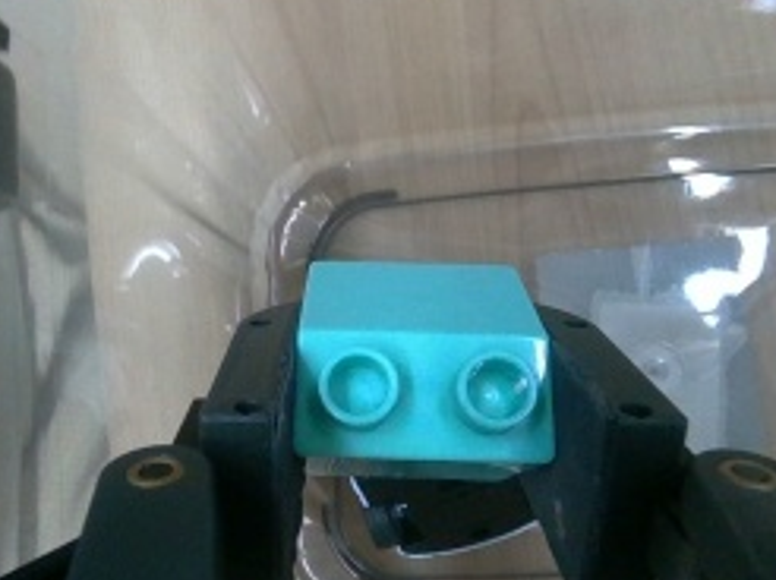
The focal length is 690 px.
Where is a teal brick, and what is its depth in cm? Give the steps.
Location: (424, 389)
Opposite edges: (296, 359), (546, 366)
Size in pixels = sqrt((546 - 296)^2 + (366 - 359)^2) = 250 px
Actual size: about 3.4 cm
Distance = focal length * actual size / size in pixels = 690 * 3.4 / 250 = 9.4 cm
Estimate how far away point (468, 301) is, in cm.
10.8
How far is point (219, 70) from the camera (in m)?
0.191
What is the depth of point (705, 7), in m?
0.181
